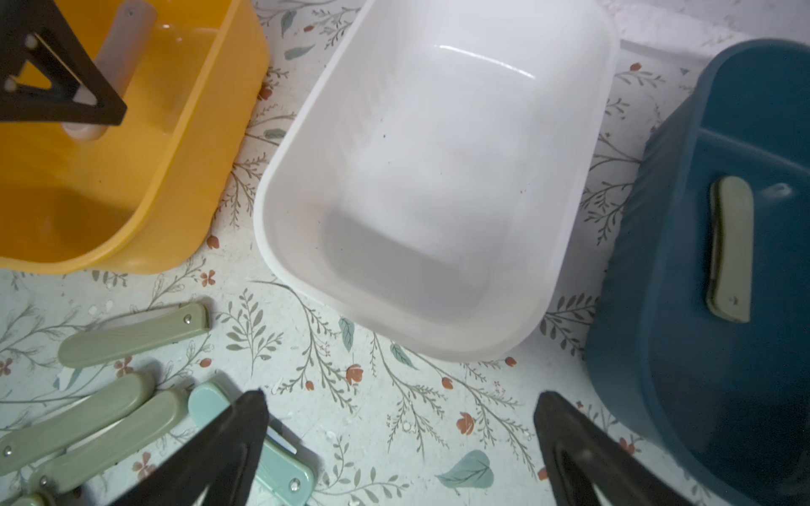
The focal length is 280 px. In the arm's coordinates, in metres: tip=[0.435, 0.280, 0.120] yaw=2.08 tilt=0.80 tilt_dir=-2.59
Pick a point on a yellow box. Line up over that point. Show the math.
Yellow box: pixel (111, 203)
Going straight down, the gripper lands at: (409, 382)
Gap right in the picture ≈ -0.244 m
Gap up in the picture ≈ 0.123 m
Picture right, in the arm's axes = (cos(yaw), sin(yaw)) = (cos(2.08), sin(2.08)) = (-0.487, 0.873)
Picture up, in the arm's axes = (-sin(yaw), cos(yaw)) = (-0.873, -0.487)
Move = gap right × picture right + gap up × picture up = -0.244 × (-0.487, 0.873) + 0.123 × (-0.873, -0.487) = (0.011, -0.273) m
Goal = tip + move = (0.435, 0.280) + (0.011, -0.273) = (0.446, 0.007) m
Length of the move = √(0.011² + (-0.273)²) = 0.273 m
Lined up before moving (within 0.02 m)? 0.273 ≥ 0.02, so no
